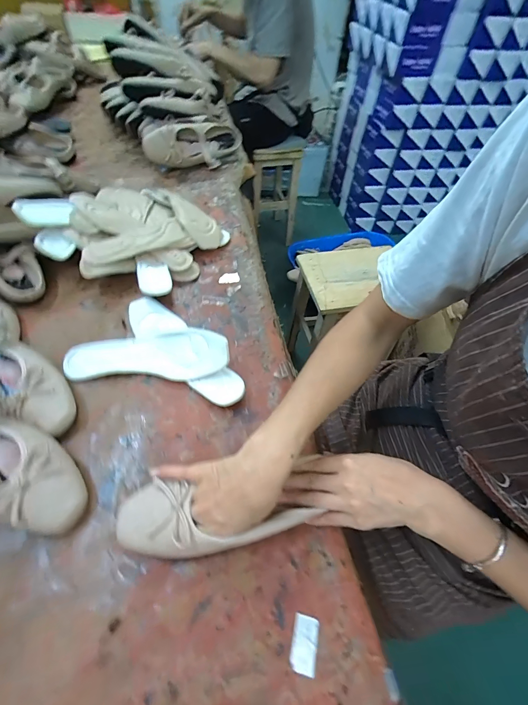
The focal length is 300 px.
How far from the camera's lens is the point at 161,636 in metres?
0.28

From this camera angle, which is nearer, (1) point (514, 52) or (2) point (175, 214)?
(2) point (175, 214)

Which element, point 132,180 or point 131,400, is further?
point 132,180

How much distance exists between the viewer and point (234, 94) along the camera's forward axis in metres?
1.30

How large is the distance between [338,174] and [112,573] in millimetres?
2231

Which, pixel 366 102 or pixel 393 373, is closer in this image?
pixel 393 373

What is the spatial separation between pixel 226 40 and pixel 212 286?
1518 mm

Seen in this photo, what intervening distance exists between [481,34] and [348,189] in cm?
78.8

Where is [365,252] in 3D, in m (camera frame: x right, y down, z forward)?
(0.330, -0.325, 0.985)

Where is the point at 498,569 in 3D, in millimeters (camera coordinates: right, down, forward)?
(212, 197, 275)

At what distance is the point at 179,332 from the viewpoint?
17.52 inches

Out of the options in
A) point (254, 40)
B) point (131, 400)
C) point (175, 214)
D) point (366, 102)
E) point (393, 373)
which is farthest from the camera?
point (366, 102)

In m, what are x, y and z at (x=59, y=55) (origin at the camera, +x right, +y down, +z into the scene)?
(-0.762, -1.104, 1.129)

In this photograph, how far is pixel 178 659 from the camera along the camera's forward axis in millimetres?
274

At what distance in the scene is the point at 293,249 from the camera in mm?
1504

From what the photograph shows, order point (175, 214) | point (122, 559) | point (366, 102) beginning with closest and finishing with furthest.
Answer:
point (122, 559), point (175, 214), point (366, 102)

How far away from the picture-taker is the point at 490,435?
0.703 ft

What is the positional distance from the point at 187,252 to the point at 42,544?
18.59 inches

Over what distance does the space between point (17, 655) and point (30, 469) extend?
0.16 meters

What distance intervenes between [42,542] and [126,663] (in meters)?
0.14

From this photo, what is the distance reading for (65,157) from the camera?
2.473ft

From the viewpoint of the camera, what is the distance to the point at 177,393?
1.405 ft

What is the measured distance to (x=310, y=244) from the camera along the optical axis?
1.55 m
